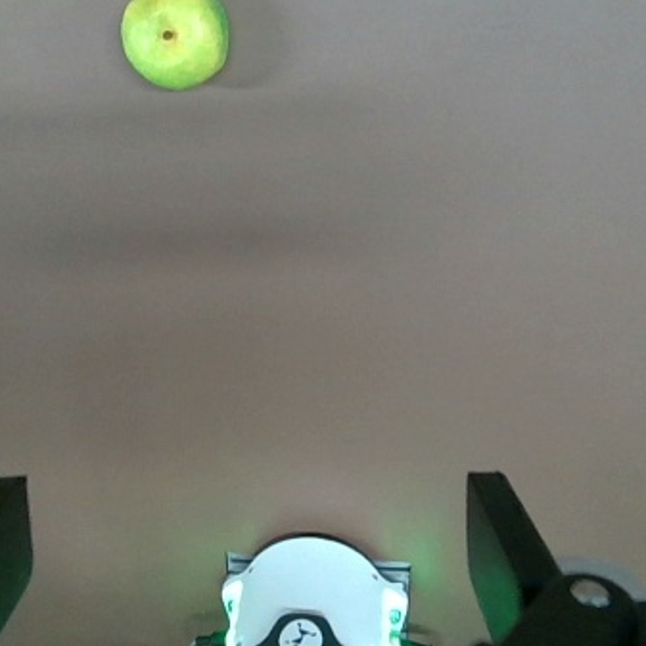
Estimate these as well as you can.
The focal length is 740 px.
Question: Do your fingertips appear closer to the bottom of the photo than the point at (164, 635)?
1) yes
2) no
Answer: 2

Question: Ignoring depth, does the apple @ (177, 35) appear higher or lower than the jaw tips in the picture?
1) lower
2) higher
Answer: 2

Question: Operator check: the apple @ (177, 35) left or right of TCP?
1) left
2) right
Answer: 1

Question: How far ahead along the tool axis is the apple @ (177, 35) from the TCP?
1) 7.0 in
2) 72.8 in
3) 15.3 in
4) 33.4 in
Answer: 3

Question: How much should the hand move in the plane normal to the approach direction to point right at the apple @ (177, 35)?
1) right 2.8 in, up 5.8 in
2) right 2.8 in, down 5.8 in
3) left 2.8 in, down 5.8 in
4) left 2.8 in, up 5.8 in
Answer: 4

